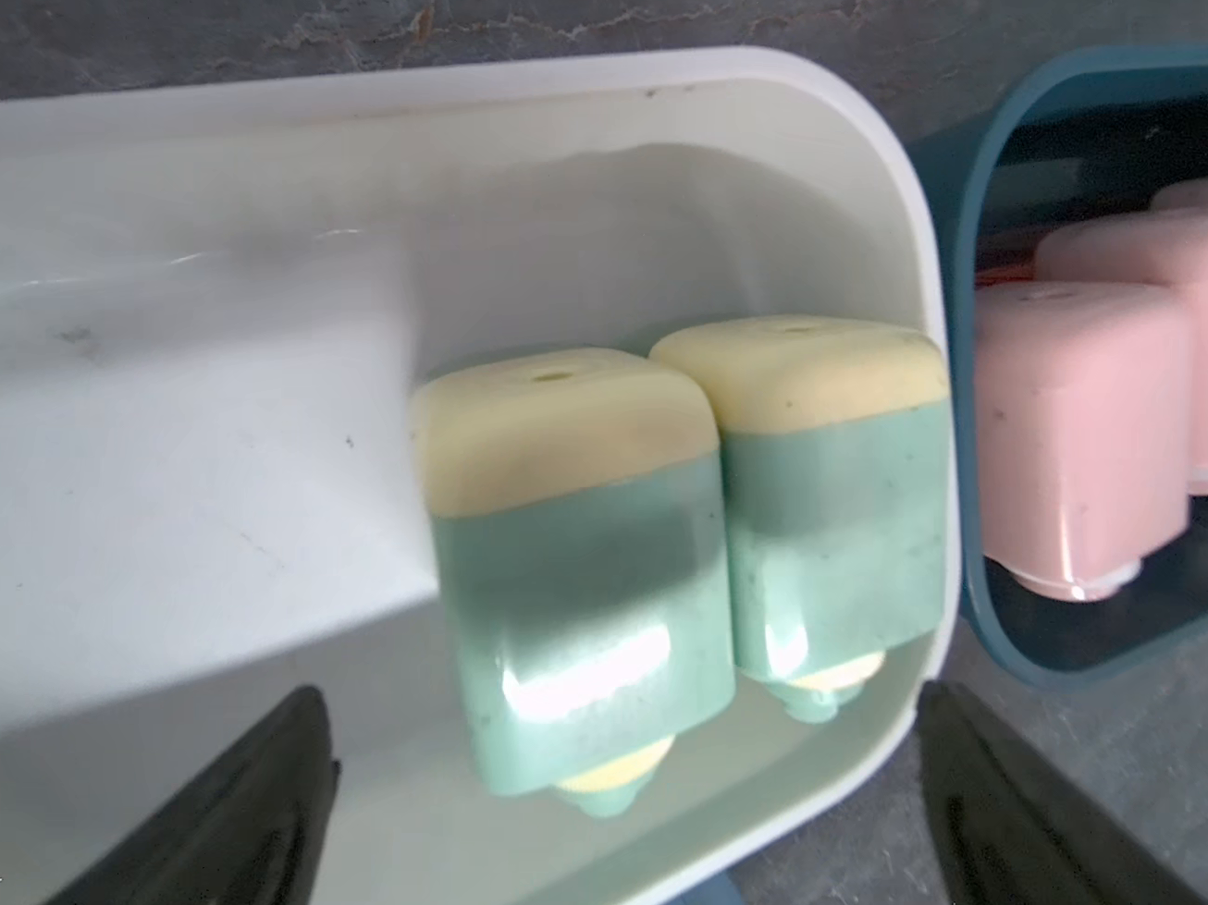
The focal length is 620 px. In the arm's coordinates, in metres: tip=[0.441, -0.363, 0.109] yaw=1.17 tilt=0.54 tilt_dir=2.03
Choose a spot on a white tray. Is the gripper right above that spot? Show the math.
White tray: at (86, 327)
Where the gripper would land: (587, 680)
Error right in the image: about -0.094 m
Error up in the image: about 0.058 m
Image right, in the arm's axes = (cos(yaw), sin(yaw)) = (cos(1.17), sin(1.17)) = (0.390, 0.921)
Image up, in the arm's axes = (-sin(yaw), cos(yaw)) = (-0.921, 0.390)
Move = error right * image right + error up * image up = -0.094 * (0.390, 0.921) + 0.058 * (-0.921, 0.390) = (-0.090, -0.064) m
Target = tip + move = (0.441, -0.363) + (-0.090, -0.064) = (0.351, -0.427) m
Distance to move = sqrt((-0.090)^2 + (-0.064)^2) = 0.110 m
Lined up (within 0.02 m)? 0.110 >= 0.02, so no
